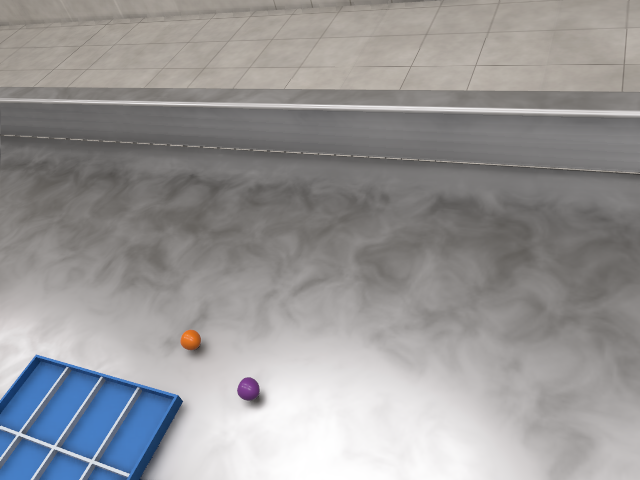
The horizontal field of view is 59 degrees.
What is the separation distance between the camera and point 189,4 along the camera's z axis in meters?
3.709

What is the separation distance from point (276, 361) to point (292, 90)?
423 mm

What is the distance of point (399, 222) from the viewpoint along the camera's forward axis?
73.1 cm

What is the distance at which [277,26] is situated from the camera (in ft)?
10.920

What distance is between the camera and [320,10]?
334.5 cm

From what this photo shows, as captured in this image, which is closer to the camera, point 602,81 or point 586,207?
point 586,207

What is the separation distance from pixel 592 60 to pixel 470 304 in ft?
7.149

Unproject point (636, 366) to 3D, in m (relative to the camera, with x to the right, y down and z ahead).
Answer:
(0.298, 0.119, 0.529)

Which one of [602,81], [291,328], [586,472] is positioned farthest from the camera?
[602,81]

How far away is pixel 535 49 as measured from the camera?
2.532 metres

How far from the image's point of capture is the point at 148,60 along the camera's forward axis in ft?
11.208

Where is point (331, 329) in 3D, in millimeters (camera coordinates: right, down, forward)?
(13, 102, 638)

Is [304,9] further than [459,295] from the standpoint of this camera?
Yes

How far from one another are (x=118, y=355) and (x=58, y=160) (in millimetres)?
521

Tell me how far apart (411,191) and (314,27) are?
8.855 ft

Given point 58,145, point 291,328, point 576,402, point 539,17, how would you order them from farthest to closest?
point 539,17, point 58,145, point 291,328, point 576,402

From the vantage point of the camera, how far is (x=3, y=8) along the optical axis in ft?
14.379

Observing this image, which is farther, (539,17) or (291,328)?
(539,17)

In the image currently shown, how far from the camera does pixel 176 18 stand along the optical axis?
3.783 m

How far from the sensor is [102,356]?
0.689 metres

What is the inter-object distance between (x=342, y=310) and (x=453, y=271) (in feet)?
0.450

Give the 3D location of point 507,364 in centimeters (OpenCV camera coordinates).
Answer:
(18.7, 12.4, 56.0)

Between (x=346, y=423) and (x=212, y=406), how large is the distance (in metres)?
0.150
